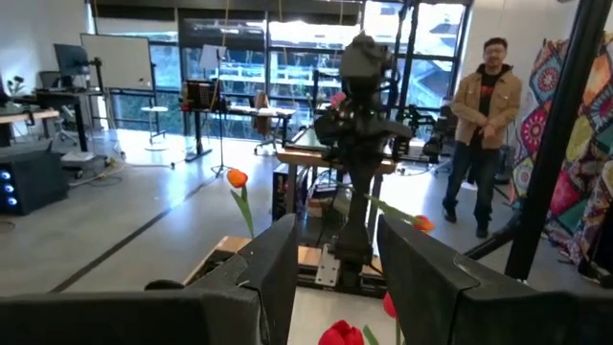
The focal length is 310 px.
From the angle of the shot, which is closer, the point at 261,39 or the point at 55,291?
the point at 55,291

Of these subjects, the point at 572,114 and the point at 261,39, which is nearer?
the point at 572,114

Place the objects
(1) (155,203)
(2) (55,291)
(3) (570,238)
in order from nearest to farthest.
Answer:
(2) (55,291) → (3) (570,238) → (1) (155,203)

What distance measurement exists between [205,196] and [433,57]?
4054 mm

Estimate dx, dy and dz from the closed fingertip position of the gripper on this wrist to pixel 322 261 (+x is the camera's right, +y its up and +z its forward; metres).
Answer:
(0.024, -0.216, 0.744)

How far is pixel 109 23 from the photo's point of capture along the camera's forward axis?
5.14 m

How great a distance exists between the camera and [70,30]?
4869 millimetres

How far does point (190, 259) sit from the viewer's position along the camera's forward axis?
2.31m

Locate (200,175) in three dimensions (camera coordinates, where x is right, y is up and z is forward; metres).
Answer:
(-1.429, -0.003, 4.054)

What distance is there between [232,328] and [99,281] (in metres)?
2.49

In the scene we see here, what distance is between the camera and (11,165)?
2647mm

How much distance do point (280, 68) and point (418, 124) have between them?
2870mm

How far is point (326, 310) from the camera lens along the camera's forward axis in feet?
2.30

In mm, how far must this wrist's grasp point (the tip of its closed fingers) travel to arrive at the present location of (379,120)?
425

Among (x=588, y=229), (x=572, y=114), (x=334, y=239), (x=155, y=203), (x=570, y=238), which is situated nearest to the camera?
(x=572, y=114)

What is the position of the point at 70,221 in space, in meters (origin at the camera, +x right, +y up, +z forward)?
(-2.114, -0.408, 2.707)

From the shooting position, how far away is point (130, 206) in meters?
3.10

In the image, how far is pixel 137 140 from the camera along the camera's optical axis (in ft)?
17.17

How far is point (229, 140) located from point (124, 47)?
230.6cm

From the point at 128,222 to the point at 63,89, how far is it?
2.02 meters

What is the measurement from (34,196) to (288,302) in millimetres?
3770

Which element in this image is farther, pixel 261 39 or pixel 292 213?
pixel 261 39

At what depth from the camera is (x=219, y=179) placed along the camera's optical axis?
3.98 meters

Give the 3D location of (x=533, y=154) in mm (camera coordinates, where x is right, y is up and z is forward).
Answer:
(2237, 209, 3076)

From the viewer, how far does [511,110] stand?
102.50 inches

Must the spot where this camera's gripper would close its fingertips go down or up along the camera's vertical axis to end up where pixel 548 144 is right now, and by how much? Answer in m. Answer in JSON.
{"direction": "up", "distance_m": 0.079}

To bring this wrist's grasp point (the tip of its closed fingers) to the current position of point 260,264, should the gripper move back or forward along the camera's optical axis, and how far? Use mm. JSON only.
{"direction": "back", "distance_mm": 41}
